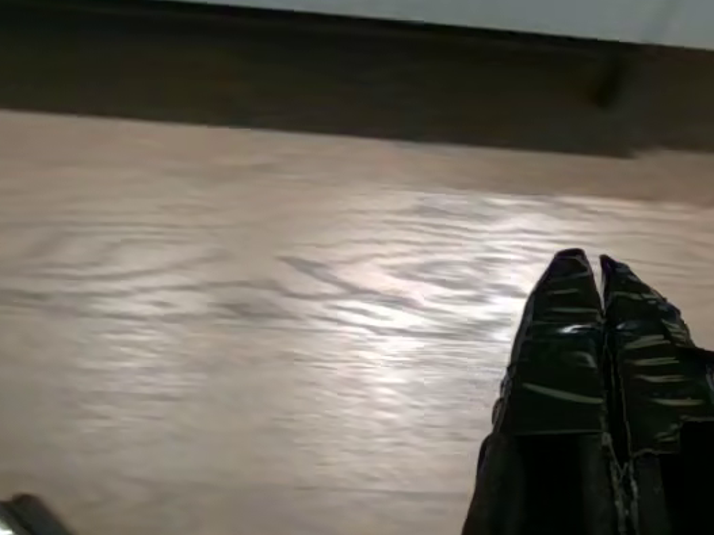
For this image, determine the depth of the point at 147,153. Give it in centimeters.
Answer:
Maybe 77.4 cm.
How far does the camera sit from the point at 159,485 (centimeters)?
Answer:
Around 70.1 cm.
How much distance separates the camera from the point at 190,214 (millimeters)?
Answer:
Its depth is about 757 mm.
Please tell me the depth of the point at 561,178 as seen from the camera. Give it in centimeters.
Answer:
Close to 74.2 cm.
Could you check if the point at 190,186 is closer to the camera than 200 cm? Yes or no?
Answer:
yes
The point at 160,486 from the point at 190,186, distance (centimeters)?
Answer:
About 24.5 cm, straight-line.
